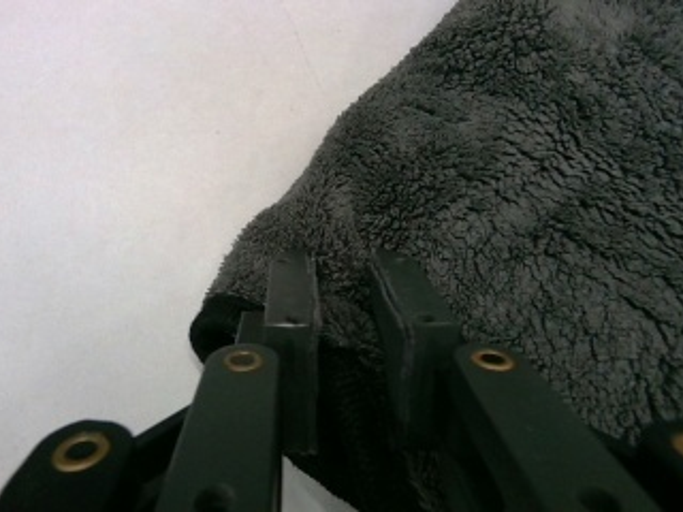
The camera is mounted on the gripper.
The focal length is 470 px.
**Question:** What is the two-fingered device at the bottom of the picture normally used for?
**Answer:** Gripping and picking up objects

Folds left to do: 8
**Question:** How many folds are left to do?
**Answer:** There are 8 folds left to do.

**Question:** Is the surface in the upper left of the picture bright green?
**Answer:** No, that surface is white.

**Question:** Quick one: depth of the towel near 538,193 in cm? Just the number.
**Answer:** 10.4

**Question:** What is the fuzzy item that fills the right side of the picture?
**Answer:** A dark grey fleecy cloth

